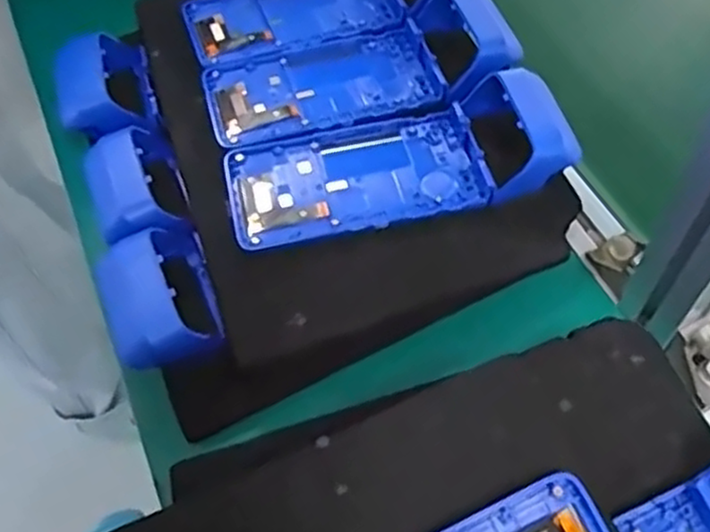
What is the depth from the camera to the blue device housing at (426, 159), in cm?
47.7
